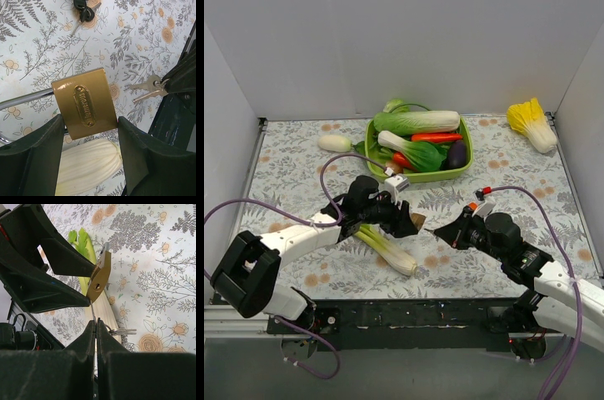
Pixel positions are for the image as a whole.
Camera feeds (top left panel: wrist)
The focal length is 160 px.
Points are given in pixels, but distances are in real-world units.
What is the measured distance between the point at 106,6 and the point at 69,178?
0.297 meters

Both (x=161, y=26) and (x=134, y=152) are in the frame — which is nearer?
(x=134, y=152)

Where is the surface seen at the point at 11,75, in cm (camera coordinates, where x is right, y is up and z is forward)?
(-11.5, 3.0, 20.9)

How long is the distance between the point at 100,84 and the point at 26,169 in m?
0.085

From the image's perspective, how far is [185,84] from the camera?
144 millimetres

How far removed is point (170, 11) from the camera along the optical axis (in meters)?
0.407

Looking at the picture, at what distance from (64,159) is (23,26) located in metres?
0.192

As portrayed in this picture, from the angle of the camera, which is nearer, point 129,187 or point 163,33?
point 129,187

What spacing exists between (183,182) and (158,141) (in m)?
0.040

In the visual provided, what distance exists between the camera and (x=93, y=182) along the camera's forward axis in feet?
0.683

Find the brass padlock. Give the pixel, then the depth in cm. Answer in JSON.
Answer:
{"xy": [88, 102], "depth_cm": 13.3}

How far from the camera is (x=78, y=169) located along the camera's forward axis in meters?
0.203

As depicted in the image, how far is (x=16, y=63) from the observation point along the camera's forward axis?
213 millimetres

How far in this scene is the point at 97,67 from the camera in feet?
0.915

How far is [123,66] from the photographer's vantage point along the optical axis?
31.1 centimetres

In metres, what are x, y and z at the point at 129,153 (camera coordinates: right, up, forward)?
(0.020, -0.036, 0.104)

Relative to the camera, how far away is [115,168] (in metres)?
0.221

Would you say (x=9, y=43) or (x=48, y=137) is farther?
(x=9, y=43)
